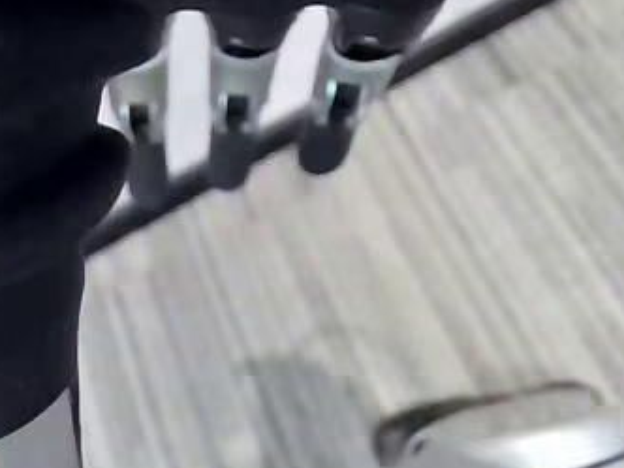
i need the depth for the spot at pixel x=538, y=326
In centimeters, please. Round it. 60 cm
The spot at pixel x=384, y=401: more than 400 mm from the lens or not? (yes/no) yes
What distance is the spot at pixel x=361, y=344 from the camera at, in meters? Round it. 0.62 m
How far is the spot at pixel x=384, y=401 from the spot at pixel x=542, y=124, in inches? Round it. 13 in
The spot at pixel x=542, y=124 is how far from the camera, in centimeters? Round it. 65 cm
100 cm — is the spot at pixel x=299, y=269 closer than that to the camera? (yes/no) yes
